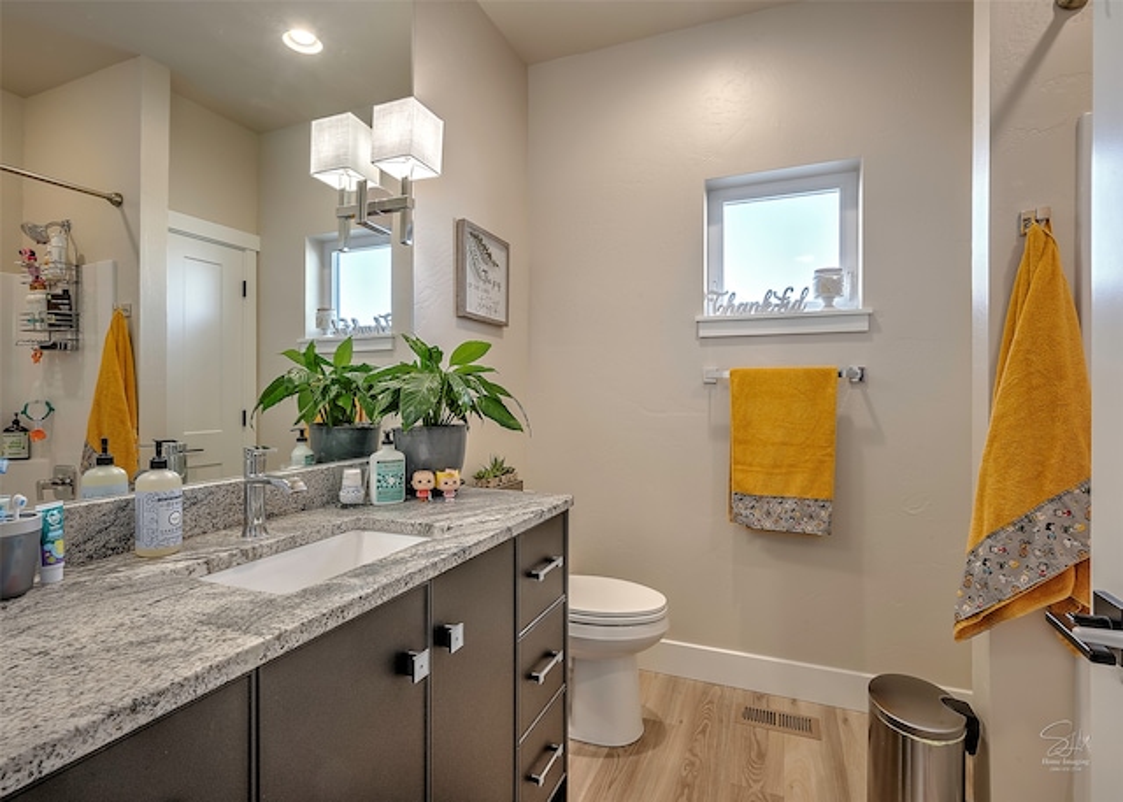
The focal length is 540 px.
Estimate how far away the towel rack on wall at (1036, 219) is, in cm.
138.3
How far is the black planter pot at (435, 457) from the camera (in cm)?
159.7
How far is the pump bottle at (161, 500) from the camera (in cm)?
96.5
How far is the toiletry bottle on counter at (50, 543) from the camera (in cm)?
82.0
